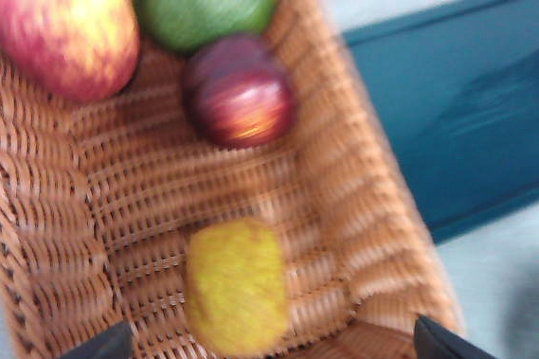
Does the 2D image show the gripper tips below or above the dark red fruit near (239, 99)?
below

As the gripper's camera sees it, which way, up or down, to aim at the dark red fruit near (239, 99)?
up

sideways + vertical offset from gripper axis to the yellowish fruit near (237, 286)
left by 1.9 centimetres; down by 2.7 centimetres

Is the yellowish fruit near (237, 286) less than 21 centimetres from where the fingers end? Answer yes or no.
yes

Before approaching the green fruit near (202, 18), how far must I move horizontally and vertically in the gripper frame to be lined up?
left by 4.1 centimetres; up by 9.6 centimetres

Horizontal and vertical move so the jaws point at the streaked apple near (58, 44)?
left by 10.7 centimetres; up by 8.1 centimetres

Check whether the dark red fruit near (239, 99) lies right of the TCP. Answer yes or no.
no

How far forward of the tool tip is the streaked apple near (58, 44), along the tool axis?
12.5 centimetres

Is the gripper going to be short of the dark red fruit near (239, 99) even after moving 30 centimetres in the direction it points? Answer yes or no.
no

